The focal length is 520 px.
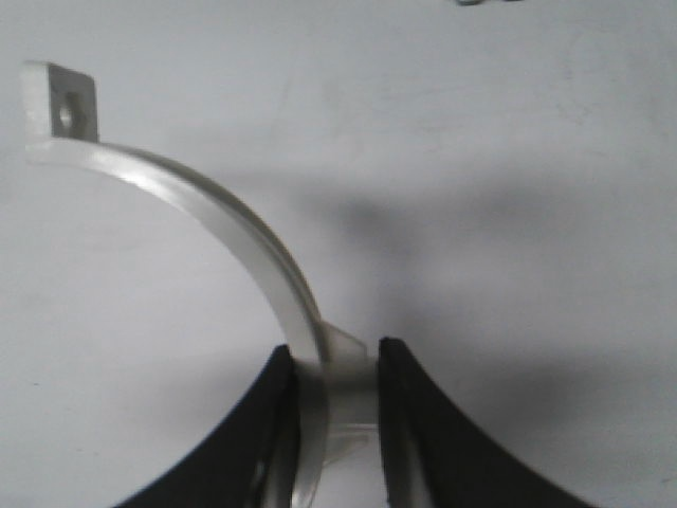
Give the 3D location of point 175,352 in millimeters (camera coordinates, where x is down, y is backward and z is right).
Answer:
(42, -198, -61)

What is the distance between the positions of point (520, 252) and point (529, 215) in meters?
0.015

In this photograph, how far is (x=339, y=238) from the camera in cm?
20.3

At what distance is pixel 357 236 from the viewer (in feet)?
0.666

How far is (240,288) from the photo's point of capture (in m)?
0.200

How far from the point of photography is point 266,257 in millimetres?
105

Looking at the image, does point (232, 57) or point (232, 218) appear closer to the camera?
point (232, 218)

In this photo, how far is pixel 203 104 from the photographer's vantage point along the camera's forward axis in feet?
0.659

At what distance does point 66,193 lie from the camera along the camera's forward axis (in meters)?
0.198

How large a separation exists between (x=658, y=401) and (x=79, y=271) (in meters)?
0.230

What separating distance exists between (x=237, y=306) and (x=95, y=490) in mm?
85

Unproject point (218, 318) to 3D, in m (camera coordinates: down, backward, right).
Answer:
(0.029, -0.200, -0.045)

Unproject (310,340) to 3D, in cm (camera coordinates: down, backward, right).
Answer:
(2.0, -10.5, -0.5)

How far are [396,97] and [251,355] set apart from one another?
0.115 m

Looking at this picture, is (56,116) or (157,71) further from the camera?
(157,71)

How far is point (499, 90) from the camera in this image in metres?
0.207

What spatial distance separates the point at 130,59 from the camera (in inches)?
7.87

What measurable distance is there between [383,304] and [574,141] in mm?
100

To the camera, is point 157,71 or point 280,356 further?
point 157,71

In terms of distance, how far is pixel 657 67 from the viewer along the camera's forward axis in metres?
0.210

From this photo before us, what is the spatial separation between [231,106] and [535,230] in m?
0.129
